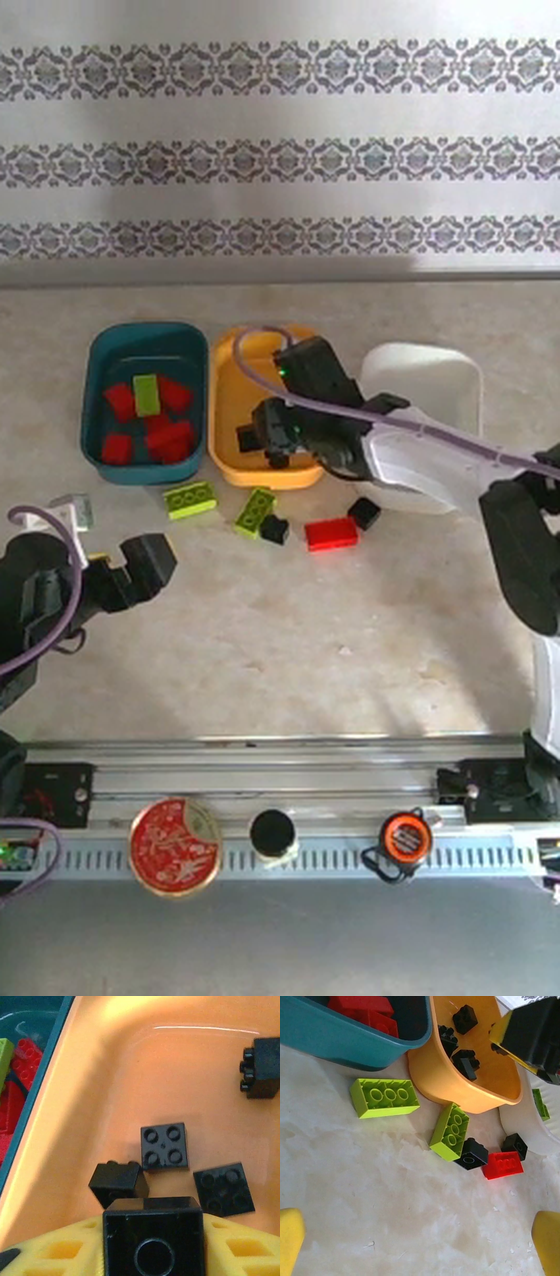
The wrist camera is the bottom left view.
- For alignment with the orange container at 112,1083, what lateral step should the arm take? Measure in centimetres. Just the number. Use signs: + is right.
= -3.5
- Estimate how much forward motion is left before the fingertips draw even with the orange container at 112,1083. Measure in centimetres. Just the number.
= 13.1
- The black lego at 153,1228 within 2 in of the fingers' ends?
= Yes
